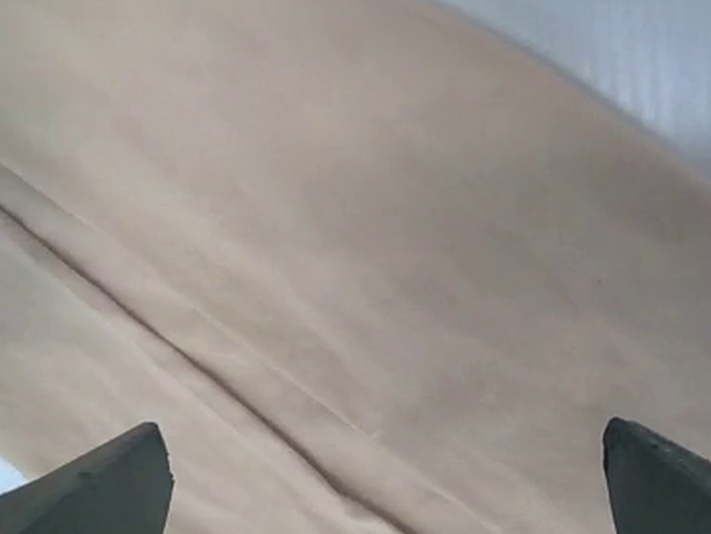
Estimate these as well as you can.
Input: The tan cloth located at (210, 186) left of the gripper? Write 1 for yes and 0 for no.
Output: 1
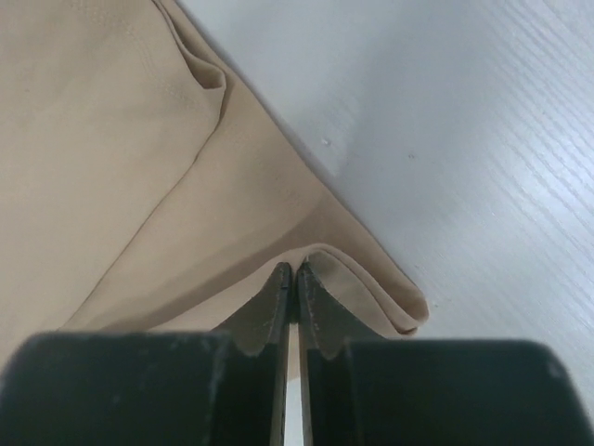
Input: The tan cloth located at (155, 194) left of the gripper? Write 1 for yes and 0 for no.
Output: 1
